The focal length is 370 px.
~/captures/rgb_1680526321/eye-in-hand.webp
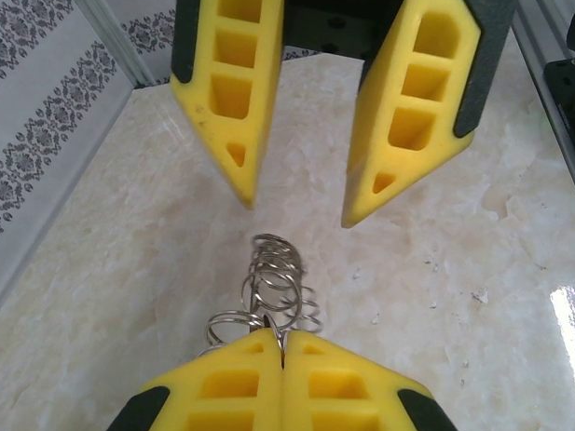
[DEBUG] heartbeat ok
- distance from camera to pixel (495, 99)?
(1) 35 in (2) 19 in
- (2) 19 in
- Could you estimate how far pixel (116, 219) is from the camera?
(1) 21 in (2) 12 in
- (1) 21 in
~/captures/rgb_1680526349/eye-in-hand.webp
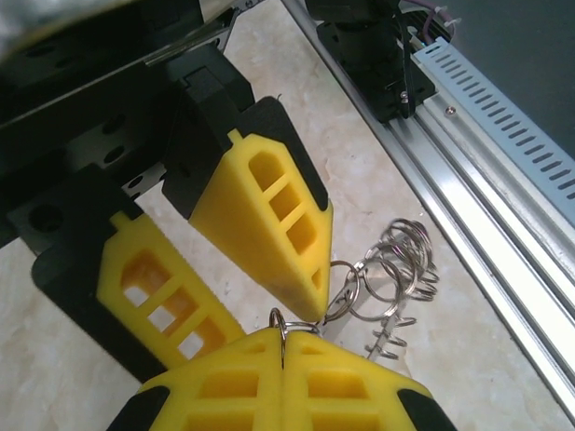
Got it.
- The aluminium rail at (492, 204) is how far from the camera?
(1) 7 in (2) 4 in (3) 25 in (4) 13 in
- (4) 13 in
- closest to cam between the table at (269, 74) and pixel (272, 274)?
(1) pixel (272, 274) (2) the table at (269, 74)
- (1) pixel (272, 274)
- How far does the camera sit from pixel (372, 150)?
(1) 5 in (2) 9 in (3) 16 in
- (3) 16 in
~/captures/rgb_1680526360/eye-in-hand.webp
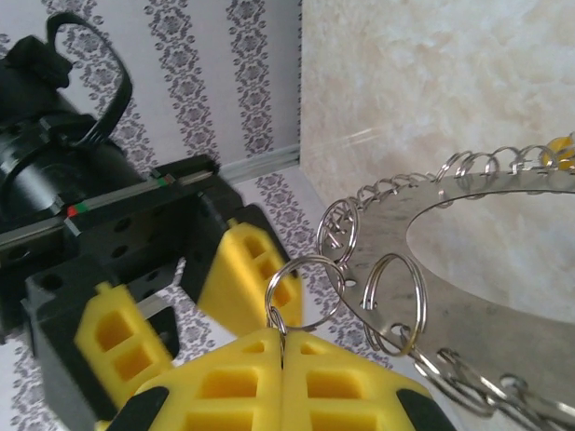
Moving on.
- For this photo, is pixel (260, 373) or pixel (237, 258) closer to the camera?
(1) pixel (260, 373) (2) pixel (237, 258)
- (1) pixel (260, 373)
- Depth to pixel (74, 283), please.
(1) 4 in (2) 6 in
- (1) 4 in
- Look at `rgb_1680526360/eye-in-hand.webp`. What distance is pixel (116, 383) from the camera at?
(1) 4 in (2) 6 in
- (1) 4 in
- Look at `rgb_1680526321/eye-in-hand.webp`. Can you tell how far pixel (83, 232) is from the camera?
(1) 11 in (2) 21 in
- (2) 21 in
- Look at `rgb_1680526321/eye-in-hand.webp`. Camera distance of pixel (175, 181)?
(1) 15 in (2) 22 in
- (2) 22 in
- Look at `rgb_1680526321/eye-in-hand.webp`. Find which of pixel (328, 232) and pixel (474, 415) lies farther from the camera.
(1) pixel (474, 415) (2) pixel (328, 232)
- (2) pixel (328, 232)
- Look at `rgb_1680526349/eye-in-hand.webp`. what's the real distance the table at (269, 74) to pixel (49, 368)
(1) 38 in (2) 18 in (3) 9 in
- (2) 18 in
